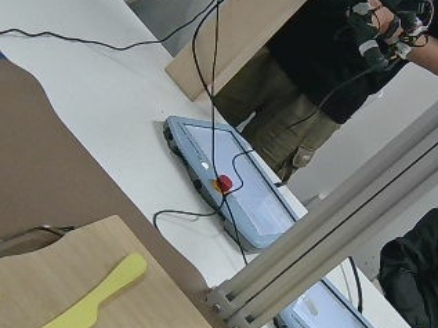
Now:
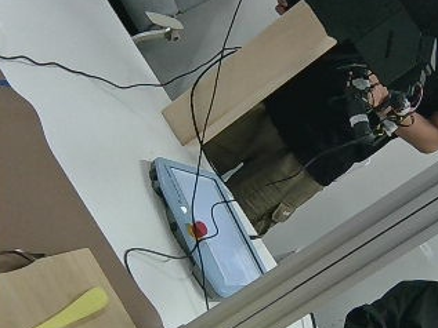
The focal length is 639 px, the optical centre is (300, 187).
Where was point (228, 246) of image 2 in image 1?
[255, 196]
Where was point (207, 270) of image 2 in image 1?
[239, 223]
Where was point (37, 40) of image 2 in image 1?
[26, 11]
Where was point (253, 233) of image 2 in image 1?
[277, 180]
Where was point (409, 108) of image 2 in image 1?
[421, 27]
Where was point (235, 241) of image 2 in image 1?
[261, 191]
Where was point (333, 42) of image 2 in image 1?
out of view
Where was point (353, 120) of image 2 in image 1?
[362, 48]
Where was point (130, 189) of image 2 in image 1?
[147, 152]
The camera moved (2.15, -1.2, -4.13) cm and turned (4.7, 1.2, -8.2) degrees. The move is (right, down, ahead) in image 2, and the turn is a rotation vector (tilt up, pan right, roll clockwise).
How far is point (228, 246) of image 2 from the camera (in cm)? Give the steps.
Same point in image 1: (255, 196)
Lens distortion: small
With the camera's turn undone = (255, 196) rotated by (-4.7, -1.2, 8.2) degrees = (237, 241)
Disparity in x = 237 - 228 = 9 px, too small to triangulate
Depth: about 121.9 cm
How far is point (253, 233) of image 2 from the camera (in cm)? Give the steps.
Same point in image 1: (277, 180)
Lens distortion: small
With the camera's turn undone = (277, 180) rotated by (-4.7, -1.2, 8.2) degrees = (261, 228)
Disparity in x = 261 - 253 = 8 px, too small to triangulate
Depth: about 144.3 cm
